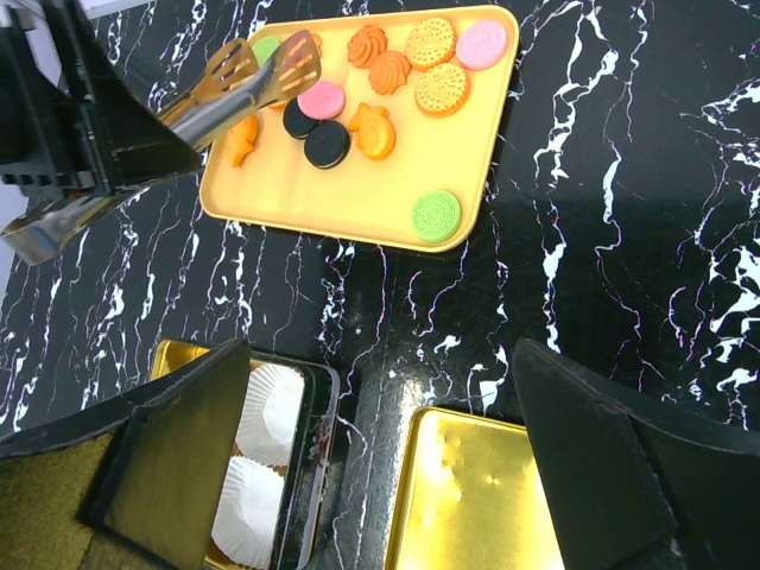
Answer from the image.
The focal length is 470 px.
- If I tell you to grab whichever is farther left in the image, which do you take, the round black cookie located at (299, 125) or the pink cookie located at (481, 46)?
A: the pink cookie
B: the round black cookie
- B
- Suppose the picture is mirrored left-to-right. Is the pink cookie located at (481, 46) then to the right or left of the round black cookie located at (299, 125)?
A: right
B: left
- B
